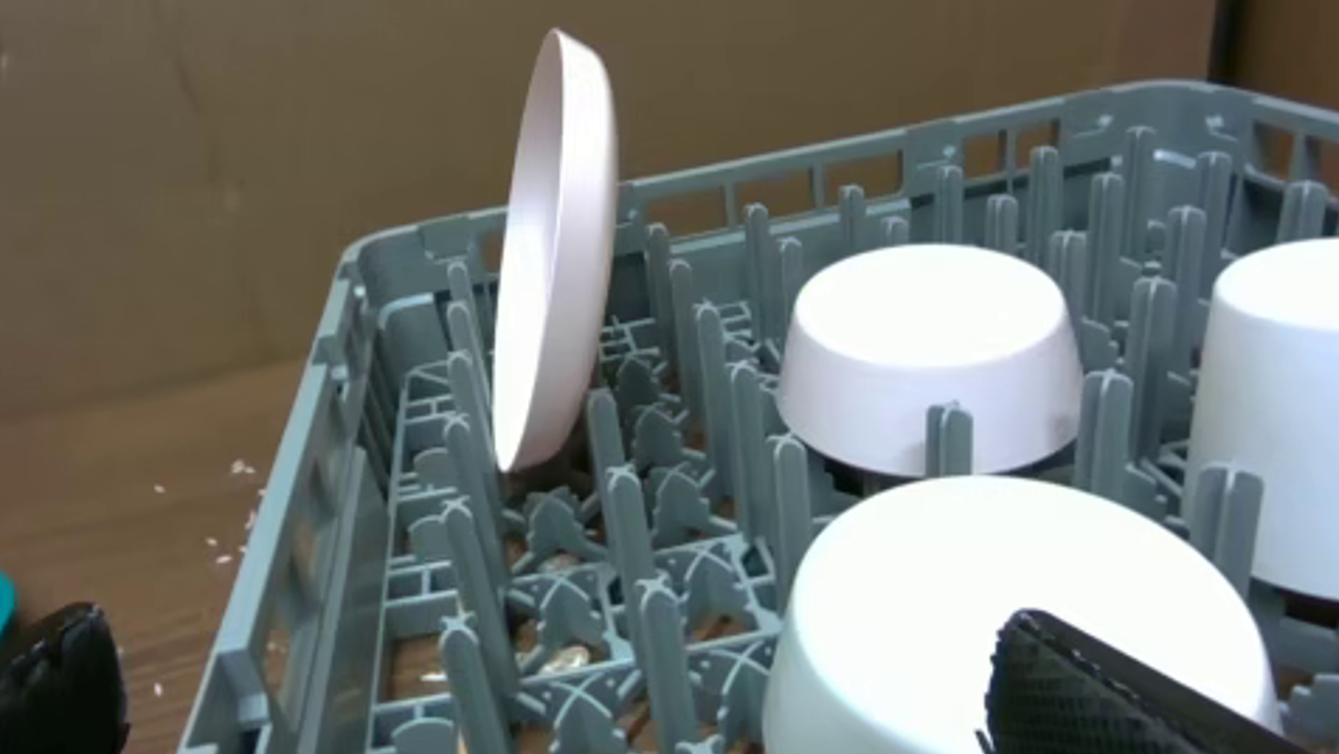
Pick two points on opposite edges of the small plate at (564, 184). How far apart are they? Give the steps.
Actual size: about 15.4 cm
Edge pixels: (534, 463), (580, 46)
Size in the image = sqrt((580 - 534)^2 + (463 - 46)^2) = 420 px
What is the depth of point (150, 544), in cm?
45.8
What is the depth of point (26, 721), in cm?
7.8
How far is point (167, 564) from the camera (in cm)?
44.1
